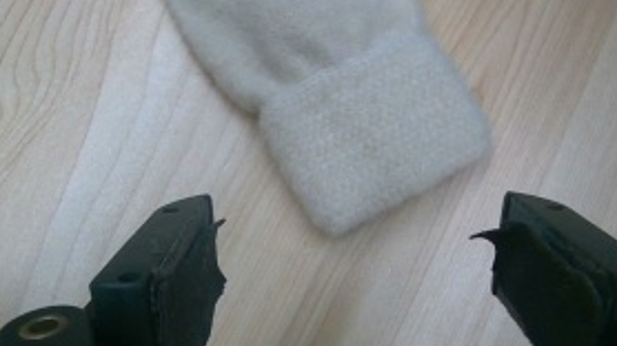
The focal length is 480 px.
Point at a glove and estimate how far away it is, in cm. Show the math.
Location: (314, 47)
Endpoints: (243, 108), (418, 7)
Span in the image = √((418 − 243)² + (108 − 7)²) = 202 px
Actual span ≈ 7.2 cm
Distance from the camera = focal length × actual span ÷ span in the image = 480 × 7.2 ÷ 202 = 17.1 cm
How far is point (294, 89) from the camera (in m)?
0.166
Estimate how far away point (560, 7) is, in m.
0.202
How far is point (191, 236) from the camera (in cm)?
9.0
